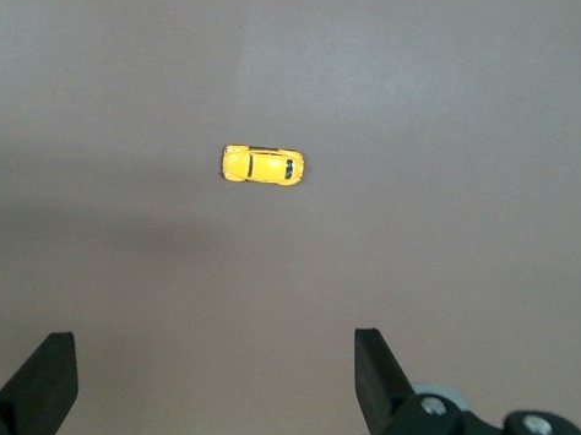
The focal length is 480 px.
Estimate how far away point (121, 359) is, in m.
0.672
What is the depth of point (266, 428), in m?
0.676
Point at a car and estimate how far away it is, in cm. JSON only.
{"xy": [262, 166], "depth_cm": 59.9}
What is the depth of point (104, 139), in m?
0.639
